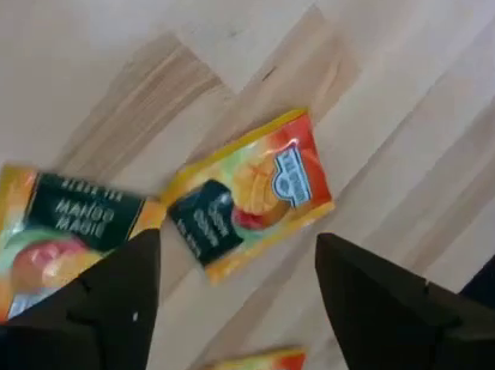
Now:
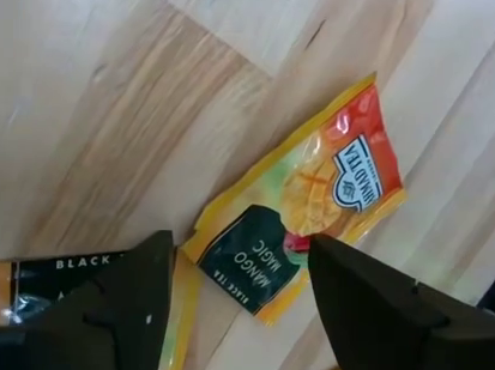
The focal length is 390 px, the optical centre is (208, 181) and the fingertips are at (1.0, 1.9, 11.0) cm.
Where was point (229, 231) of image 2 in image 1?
[193, 194]
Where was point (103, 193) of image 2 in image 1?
[115, 144]
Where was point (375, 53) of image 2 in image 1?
[313, 95]
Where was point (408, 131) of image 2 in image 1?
[338, 157]
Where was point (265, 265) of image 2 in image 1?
[216, 228]
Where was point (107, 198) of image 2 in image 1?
[116, 148]
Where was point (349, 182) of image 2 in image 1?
[284, 180]
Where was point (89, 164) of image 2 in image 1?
[110, 123]
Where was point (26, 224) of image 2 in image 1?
[64, 152]
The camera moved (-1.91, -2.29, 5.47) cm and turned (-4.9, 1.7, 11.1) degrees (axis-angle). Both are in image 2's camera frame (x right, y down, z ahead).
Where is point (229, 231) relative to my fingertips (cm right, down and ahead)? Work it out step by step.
Match in image 1: (193, 194)
Lens distortion: small
Corrected for the turn = (193, 194) rotated by (4.9, -1.7, -11.1) degrees = (181, 165)
Parallax in y = 165 - 231 = -66 px
Pixels from centre = 165 - 181 = -16 px
Depth = (focal length * move down - pixels from centre * move ahead) / parallax = (390 * (-2.29) - (-16) * 5.47) / (-66) = (-893.1 - (-87.52)) / (-66) = -805.58 / (-66) = 12.2 cm
Right of the camera = (x - centre x) * depth / focal length = (229 - 208) * 12.2 / 390 = 0.7 cm
Down from the camera = (y - centre y) * depth / focal length = (231 - 181) * 12.2 / 390 = 1.6 cm
From the fingertips = (right, down, depth) - fingertips = (0.7, 1.6, 12.2) - (1.0, 1.9, 11.0) = (-0.3, -0.3, 1.2) cm
Between the fingers? maybe
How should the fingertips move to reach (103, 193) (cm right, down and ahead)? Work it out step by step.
Match in image 1: (115, 144)
Lens distortion: small
Corrected for the turn = (115, 144) rotated by (4.9, -1.7, -11.1) degrees = (93, 130)
Parallax in y = 130 - 193 = -63 px
Pixels from centre = 130 - 181 = -51 px
Depth = (focal length * move down - pixels from centre * move ahead) / parallax = (390 * (-2.29) - (-51) * 5.47) / (-63) = (-893.1 - (-278.97)) / (-63) = -614.13 / (-63) = 9.7 cm
Right of the camera = (x - centre x) * depth / focal length = (103 - 208) * 9.7 / 390 = -2.6 cm
Down from the camera = (y - centre y) * depth / focal length = (193 - 181) * 9.7 / 390 = 0.3 cm
From the fingertips = (right, down, depth) - fingertips = (-2.6, 0.3, 9.7) - (1.0, 1.9, 11.0) = (-3.6, -1.6, -1.3) cm
Between the fingers? no
